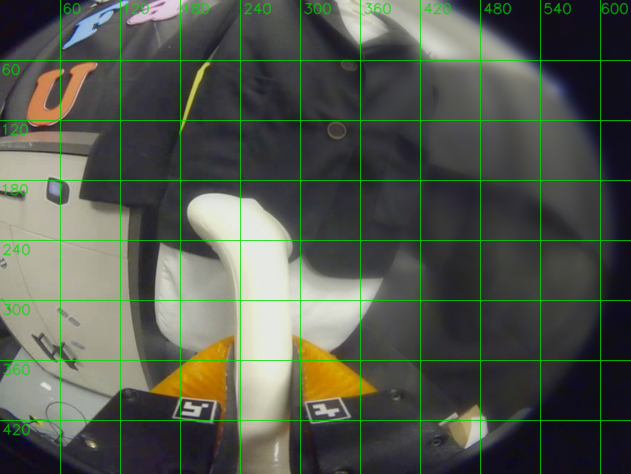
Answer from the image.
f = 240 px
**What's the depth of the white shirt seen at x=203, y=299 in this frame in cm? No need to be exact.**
24

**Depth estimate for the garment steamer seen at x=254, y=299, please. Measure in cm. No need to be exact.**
12

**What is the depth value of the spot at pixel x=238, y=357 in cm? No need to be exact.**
10

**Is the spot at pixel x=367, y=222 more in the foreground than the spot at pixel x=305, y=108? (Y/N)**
N

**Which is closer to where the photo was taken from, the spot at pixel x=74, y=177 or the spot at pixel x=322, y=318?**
spot at pixel x=74, y=177

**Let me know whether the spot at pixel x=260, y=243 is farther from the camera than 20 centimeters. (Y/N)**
N

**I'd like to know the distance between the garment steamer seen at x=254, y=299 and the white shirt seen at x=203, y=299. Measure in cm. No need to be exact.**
17

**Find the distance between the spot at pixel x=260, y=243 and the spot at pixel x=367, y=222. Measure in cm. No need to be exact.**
20

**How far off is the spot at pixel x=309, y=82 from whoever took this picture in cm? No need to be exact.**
22

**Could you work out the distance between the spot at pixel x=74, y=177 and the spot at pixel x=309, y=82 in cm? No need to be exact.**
32

